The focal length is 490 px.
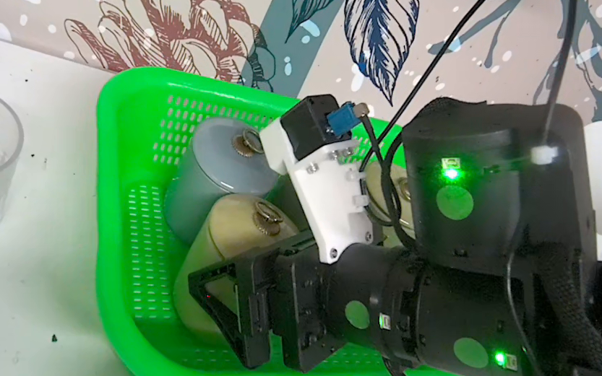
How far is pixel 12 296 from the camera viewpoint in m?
0.32

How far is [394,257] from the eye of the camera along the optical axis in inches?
10.27

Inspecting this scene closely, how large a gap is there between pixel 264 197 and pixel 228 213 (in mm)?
49

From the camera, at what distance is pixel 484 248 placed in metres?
0.21

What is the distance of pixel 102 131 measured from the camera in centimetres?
32.8

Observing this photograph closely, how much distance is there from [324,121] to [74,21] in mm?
347

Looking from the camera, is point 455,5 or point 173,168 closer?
point 173,168

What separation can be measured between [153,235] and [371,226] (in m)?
0.20

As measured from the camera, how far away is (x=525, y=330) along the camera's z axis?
8.32 inches

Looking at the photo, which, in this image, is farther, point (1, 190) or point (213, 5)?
point (213, 5)

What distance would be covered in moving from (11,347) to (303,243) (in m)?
0.21

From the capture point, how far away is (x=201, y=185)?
0.37 meters

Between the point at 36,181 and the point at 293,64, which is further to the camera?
the point at 293,64

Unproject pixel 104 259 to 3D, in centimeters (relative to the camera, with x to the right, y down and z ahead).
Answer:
(-11.7, 4.0, 27.1)

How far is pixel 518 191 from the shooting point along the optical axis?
20.2 centimetres

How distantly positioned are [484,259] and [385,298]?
0.05m

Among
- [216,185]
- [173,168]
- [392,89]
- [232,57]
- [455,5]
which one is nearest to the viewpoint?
[216,185]

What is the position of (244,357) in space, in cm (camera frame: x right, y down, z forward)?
(-3.5, 9.1, 28.1)

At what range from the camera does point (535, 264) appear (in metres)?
0.21

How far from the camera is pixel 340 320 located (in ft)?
0.87

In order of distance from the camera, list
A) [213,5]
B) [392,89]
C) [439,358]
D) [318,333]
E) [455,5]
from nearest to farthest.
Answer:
[439,358] < [318,333] < [213,5] < [455,5] < [392,89]

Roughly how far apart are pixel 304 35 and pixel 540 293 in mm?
443

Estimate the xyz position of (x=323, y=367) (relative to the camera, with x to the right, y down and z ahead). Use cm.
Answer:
(1.1, 10.7, 32.1)
